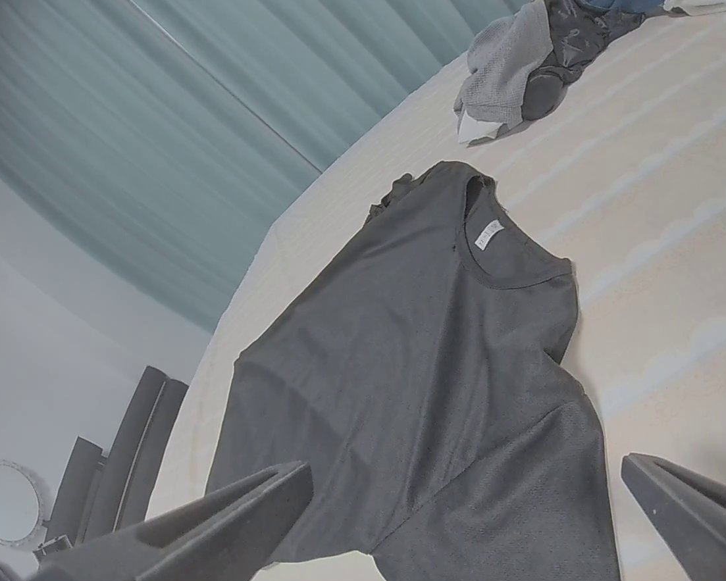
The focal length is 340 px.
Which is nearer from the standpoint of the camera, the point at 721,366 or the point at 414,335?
the point at 721,366

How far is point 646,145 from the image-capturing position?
0.210 metres

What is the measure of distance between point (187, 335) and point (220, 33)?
203.0cm

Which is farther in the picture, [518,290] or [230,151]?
[230,151]

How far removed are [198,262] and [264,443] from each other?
2.105 m

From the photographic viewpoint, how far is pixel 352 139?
1.625m

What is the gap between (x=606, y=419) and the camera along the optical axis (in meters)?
0.140

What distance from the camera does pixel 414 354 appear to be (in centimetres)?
29.6

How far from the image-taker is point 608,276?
0.606 feet

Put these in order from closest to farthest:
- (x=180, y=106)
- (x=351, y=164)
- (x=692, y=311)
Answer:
(x=692, y=311)
(x=351, y=164)
(x=180, y=106)

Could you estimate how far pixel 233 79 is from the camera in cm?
148.9

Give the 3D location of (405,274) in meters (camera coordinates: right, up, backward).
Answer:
(0.048, 0.019, -0.388)

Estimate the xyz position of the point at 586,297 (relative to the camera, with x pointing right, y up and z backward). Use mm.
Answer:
(145, -4, -192)

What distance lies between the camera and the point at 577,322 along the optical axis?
0.616ft

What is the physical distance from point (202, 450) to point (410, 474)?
23.43 inches

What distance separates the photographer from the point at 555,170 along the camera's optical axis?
288mm

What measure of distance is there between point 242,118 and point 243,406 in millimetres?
1528

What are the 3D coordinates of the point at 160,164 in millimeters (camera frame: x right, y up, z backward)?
(-1167, 687, -1802)

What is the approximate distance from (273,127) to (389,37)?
69.6 cm

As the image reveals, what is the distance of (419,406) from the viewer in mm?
249

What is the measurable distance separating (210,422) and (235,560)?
28.71 inches

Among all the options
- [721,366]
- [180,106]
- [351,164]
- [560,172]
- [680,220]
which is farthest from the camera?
[180,106]

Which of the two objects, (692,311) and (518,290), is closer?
(692,311)
